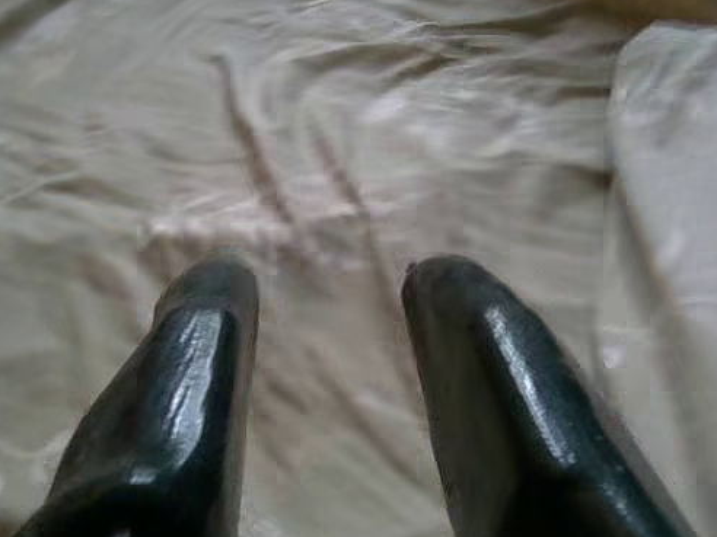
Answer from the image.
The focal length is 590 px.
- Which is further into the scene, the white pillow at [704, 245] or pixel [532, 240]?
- pixel [532, 240]
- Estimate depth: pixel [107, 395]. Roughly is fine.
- 62 millimeters
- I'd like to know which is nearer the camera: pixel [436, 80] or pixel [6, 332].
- pixel [6, 332]
